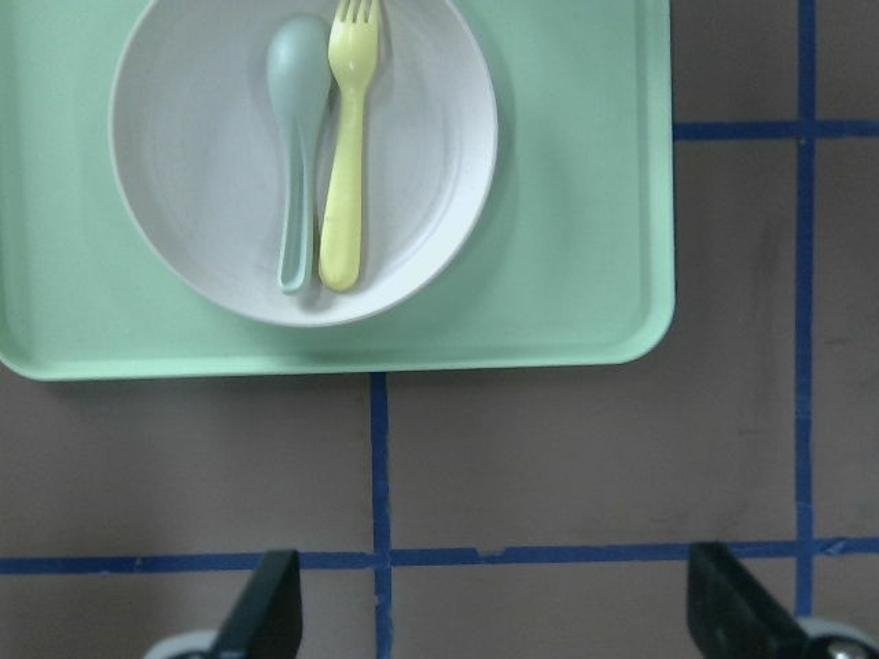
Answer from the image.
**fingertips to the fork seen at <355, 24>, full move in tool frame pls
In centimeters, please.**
5.9cm left, then 20.0cm up, then 19.5cm forward

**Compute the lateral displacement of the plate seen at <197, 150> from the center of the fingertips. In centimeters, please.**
14.9cm left

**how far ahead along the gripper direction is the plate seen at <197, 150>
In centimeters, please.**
20.4cm

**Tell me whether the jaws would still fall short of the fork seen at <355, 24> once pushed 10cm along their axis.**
yes

